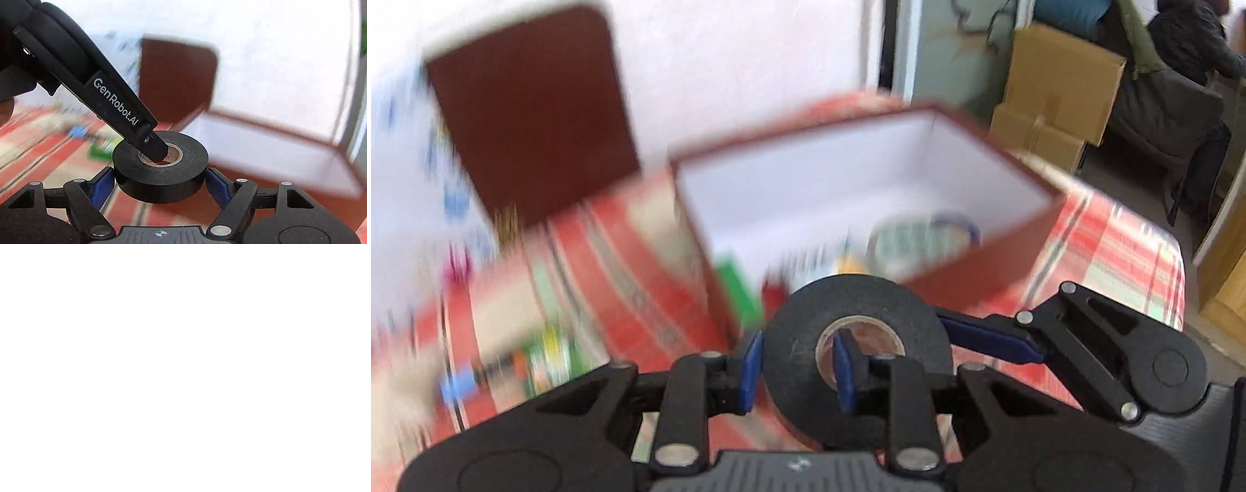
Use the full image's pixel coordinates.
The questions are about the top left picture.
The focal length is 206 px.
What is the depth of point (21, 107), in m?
0.56
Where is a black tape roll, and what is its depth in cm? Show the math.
Position in the image: (160, 170)
Edges: (114, 174), (207, 160)
Size in the image = √((207 − 114)² + (174 − 160)²) = 94 px
Actual size ≈ 5.7 cm
Depth = focal length × actual size ÷ size in the image = 206 × 5.7 ÷ 94 = 12.5 cm
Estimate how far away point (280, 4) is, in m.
0.46
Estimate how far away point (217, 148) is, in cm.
38.1
